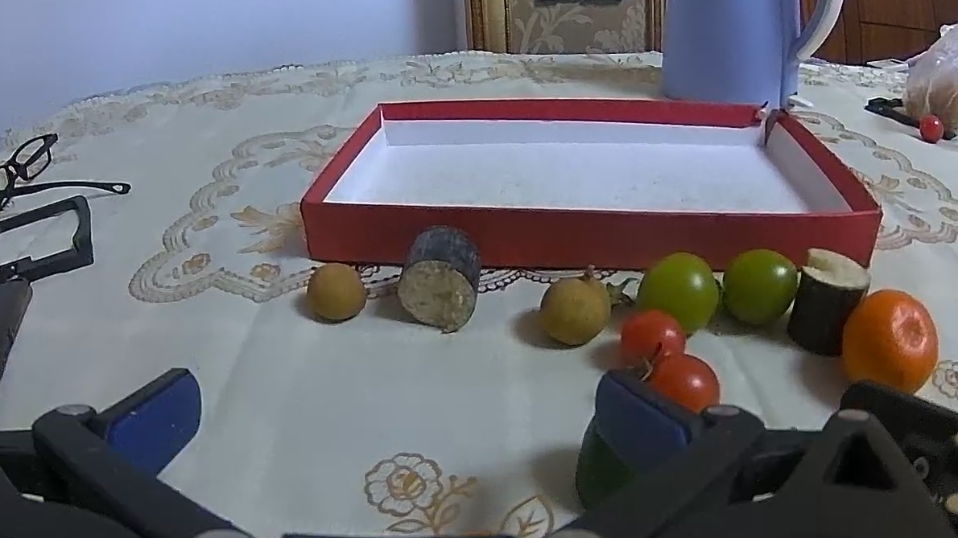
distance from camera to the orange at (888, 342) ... 16 centimetres
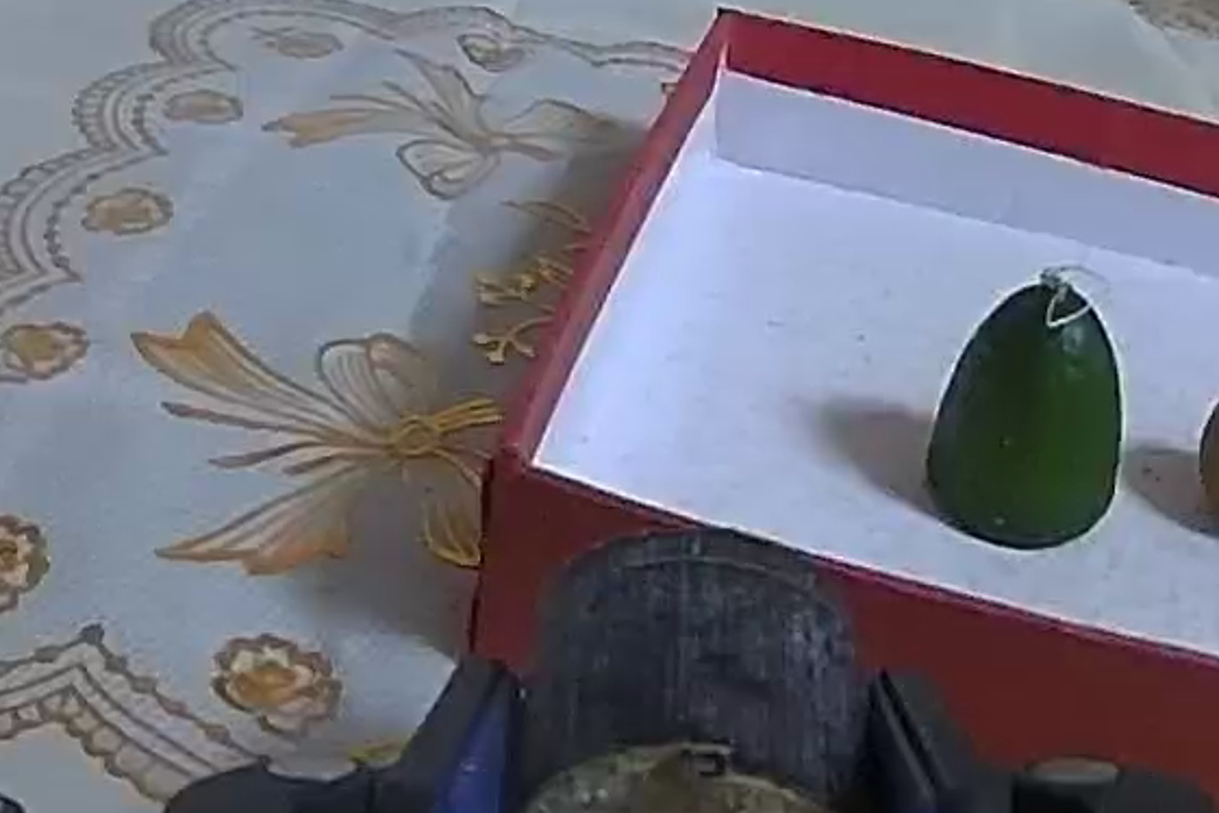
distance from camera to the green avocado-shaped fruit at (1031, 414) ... 24 centimetres
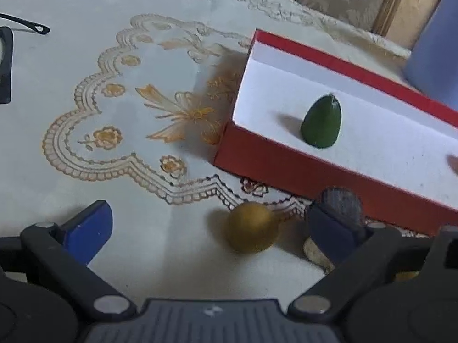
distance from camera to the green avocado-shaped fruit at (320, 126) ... 25 centimetres
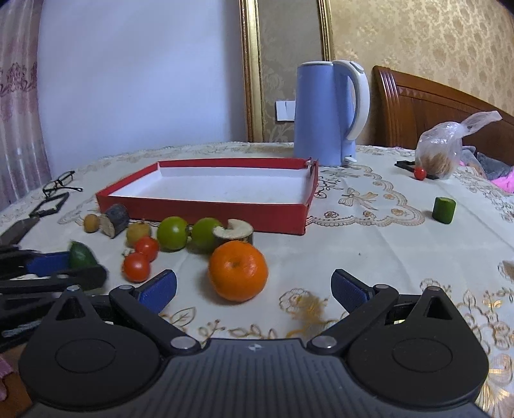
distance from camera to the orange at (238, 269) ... 16 centimetres
